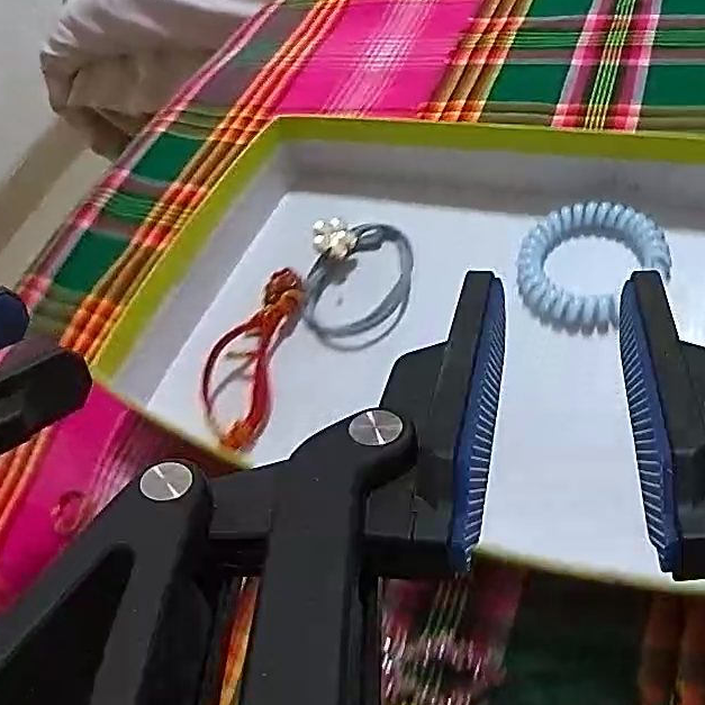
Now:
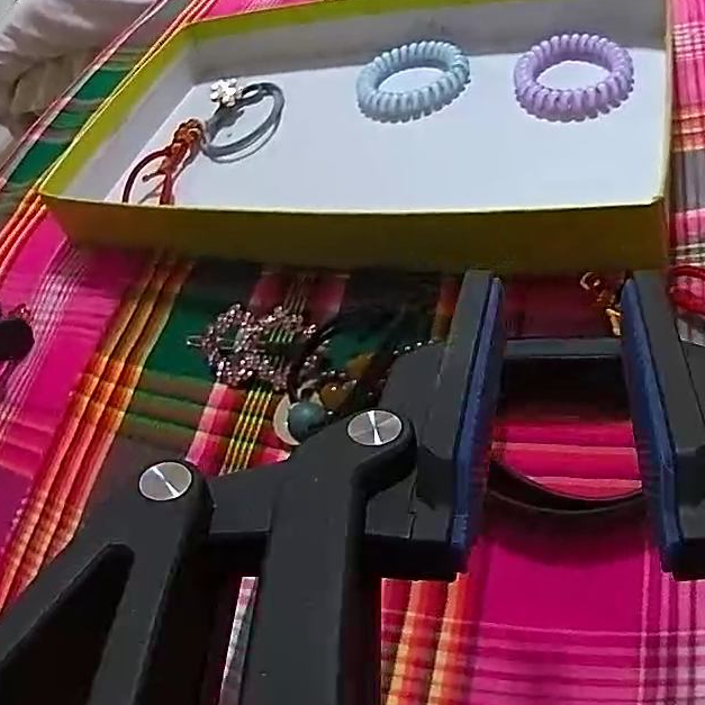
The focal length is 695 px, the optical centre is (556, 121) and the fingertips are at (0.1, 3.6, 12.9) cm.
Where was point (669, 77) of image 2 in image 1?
out of view
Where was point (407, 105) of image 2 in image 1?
[591, 314]
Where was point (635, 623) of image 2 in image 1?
out of view
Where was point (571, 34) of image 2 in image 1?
out of view
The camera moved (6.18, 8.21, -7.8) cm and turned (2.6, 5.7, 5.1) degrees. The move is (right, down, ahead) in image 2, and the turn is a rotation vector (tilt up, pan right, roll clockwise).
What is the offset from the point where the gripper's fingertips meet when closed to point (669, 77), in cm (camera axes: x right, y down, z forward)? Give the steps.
In image 1: out of view, so can't triangulate
Estimated depth ~ 26.3 cm
Right of the camera = (x - centre x) * depth / focal length = (669 - 556) * 26.3 / 695 = 4.3 cm
Down from the camera = (y - centre y) * depth / focal length = (77 - 121) * 26.3 / 695 = -1.7 cm
Offset = (right, down, depth) - fingertips = (4.3, -1.7, 26.3) - (0.1, 3.6, 12.9) = (4.2, -5.3, 13.4) cm
If I closed now, would that point be between the fingertips? no
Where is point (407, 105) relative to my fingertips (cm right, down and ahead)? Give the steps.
In image 1: (591, 314)
Lens distortion: small
Corrected for the turn = (591, 314) rotated by (-2.6, -5.7, -5.1) degrees = (541, 347)
Disparity in y = 347 - 105 = 242 px
Pixels from centre = 347 - 121 = 226 px
Depth = (focal length * move down - pixels from centre * move ahead) / disparity = (695 * 8.21 - 226 * (-7.8)) / 242 = (5705.95 - (-1762.8)) / 242 = 7468.75 / 242 = 30.9 cm
Right of the camera = (x - centre x) * depth / focal length = (407 - 556) * 30.9 / 695 = -6.6 cm
Down from the camera = (y - centre y) * depth / focal length = (105 - 121) * 30.9 / 695 = -0.7 cm
Offset = (right, down, depth) - fingertips = (-6.6, -0.7, 30.9) - (0.1, 3.6, 12.9) = (-6.7, -4.3, 18.0) cm
If I closed now, would that point be between the fingertips? no
